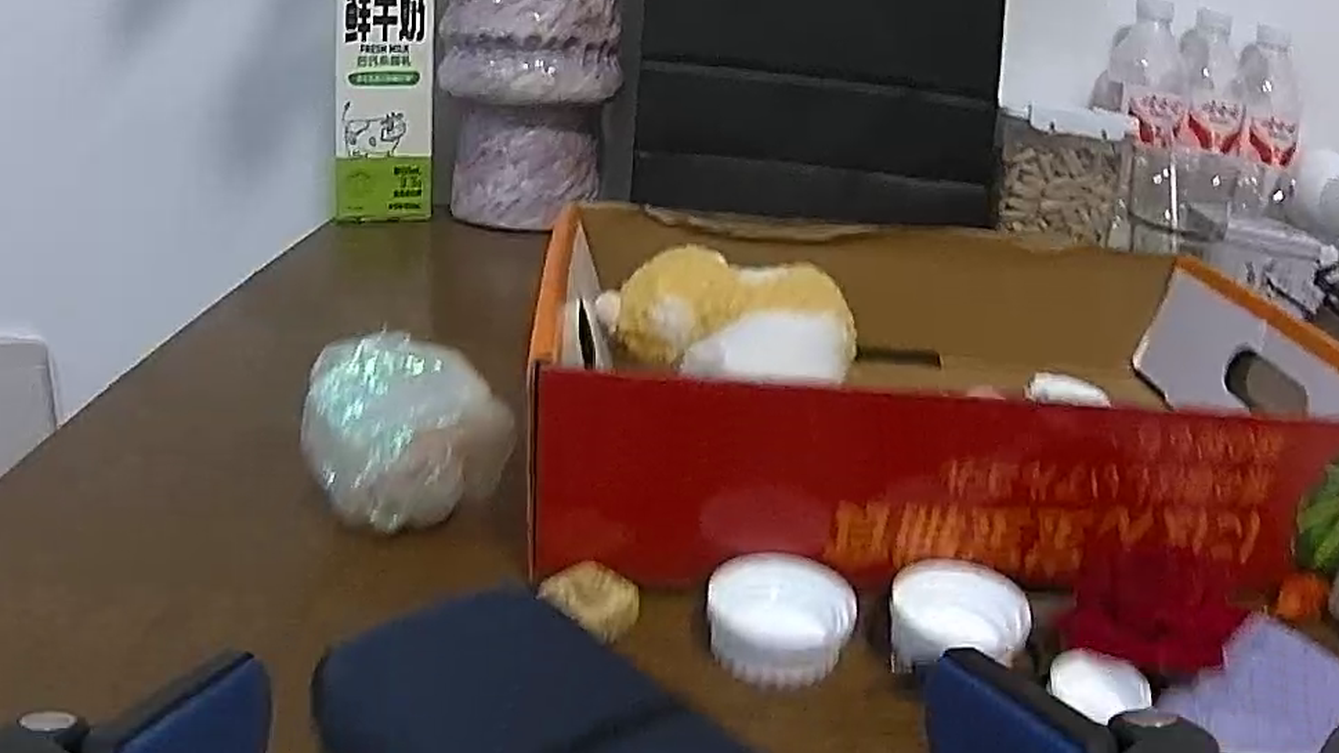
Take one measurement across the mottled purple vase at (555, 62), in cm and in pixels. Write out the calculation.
True span ≈ 12.9 cm
Opposite edges: (438, 62), (619, 63)
Apparent span = sqrt((619 - 438)^2 + (63 - 62)^2) = 181 px
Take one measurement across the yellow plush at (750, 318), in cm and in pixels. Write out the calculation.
True span ≈ 11.1 cm
Opposite edges: (604, 294), (854, 336)
Apparent span = sqrt((854 - 604)^2 + (336 - 294)^2) = 254 px
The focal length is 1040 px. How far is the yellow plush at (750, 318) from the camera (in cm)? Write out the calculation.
Distance from the camera = focal length * true span / apparent span = 1040 * 11.1 / 254 = 45.4 cm
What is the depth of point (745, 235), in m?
0.494
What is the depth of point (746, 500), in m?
0.294
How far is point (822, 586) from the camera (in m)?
0.288
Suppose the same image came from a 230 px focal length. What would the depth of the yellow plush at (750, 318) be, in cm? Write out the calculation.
Distance from the camera = focal length * true span / apparent span = 230 * 11.1 / 254 = 10.1 cm
